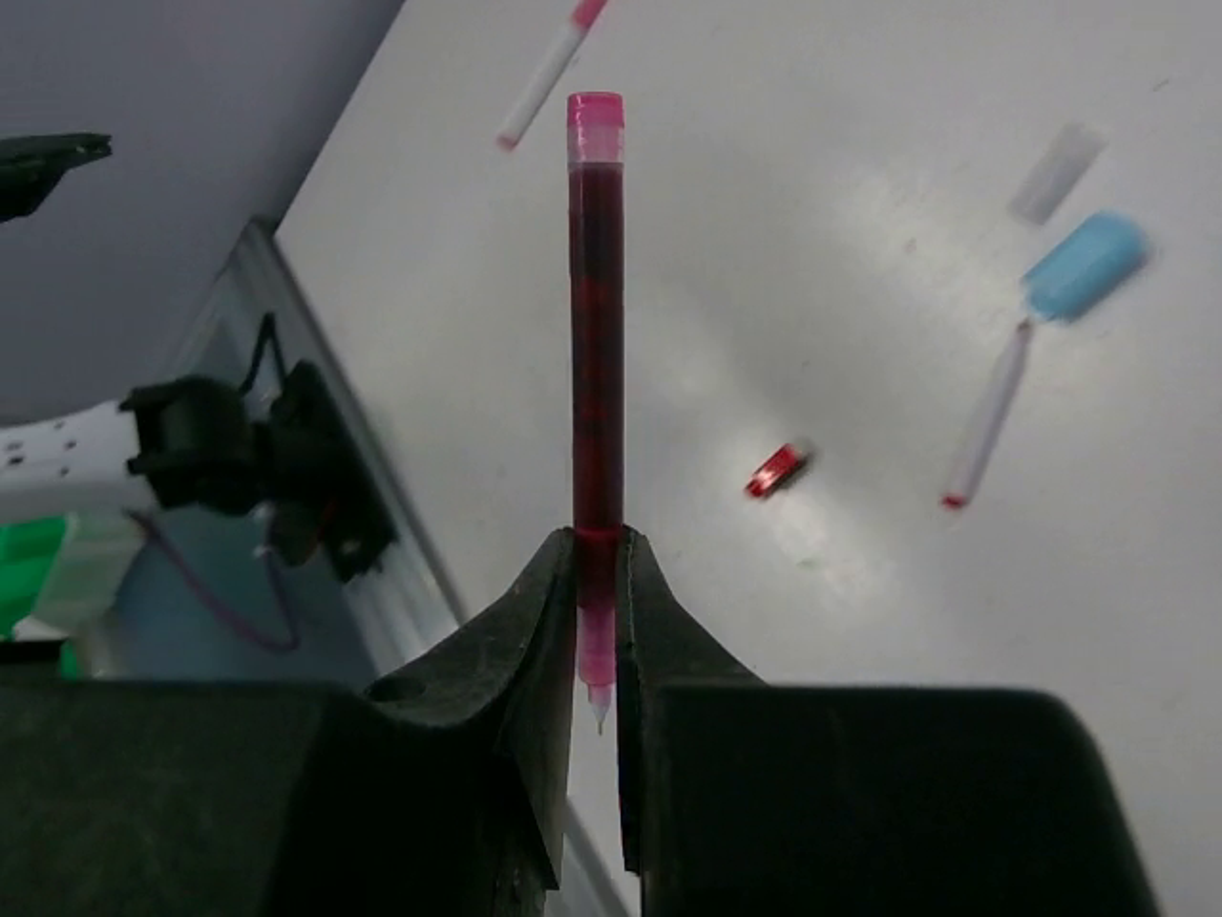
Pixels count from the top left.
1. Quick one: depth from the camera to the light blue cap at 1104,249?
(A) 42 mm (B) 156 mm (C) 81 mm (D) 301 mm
(D) 301 mm
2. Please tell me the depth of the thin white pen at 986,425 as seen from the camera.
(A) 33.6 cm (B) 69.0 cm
(A) 33.6 cm
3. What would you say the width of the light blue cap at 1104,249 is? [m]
0.027 m
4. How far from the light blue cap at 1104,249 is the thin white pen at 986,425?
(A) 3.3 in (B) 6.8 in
(A) 3.3 in
